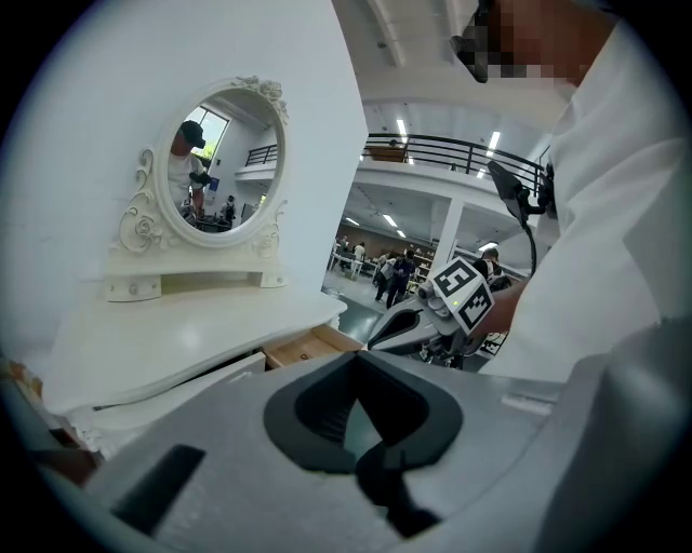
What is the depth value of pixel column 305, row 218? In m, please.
0.950 m
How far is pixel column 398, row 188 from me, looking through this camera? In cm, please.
299.9 cm
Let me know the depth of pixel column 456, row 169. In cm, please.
266.9 cm
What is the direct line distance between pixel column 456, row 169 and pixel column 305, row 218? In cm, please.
355.6 cm
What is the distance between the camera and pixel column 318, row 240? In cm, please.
115.4 cm
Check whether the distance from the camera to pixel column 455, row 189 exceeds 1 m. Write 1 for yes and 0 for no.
1
